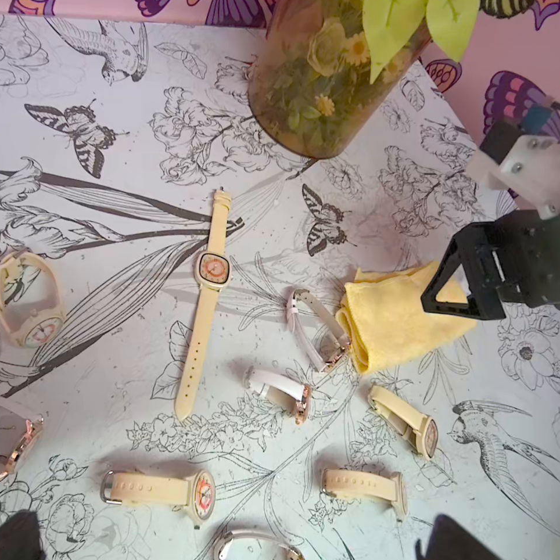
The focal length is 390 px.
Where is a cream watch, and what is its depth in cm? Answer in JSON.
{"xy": [347, 485], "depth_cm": 29.4}
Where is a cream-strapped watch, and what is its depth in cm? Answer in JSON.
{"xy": [212, 265], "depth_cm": 36.1}
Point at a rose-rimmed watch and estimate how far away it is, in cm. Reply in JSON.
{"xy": [277, 388], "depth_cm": 30.5}
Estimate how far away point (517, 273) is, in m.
0.284
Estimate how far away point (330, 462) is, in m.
0.331
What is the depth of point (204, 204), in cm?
39.6
